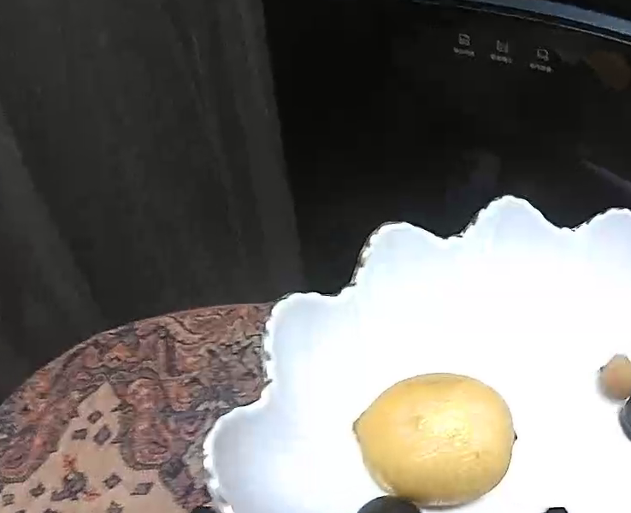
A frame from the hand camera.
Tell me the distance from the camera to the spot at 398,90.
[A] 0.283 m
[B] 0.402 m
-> [B]
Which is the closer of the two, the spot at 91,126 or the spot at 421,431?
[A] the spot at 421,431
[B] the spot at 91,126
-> [A]
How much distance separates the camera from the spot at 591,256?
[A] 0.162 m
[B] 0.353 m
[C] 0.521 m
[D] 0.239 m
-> [D]
